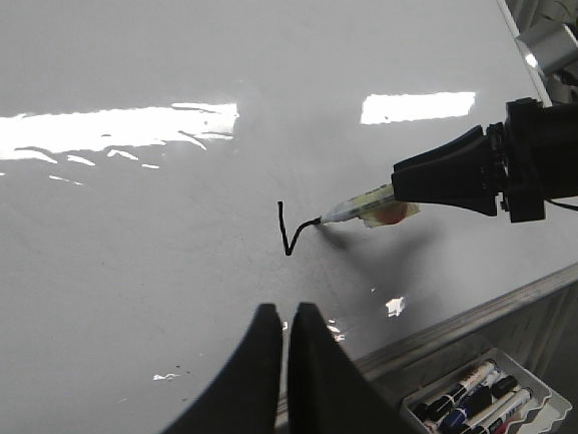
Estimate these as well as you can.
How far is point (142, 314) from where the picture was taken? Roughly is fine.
31 cm

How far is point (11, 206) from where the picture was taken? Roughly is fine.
29 cm

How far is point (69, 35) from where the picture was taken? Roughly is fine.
33 cm

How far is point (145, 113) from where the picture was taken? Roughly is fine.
35 cm

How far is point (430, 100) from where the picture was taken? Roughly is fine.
53 cm

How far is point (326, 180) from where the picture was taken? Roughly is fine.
42 cm

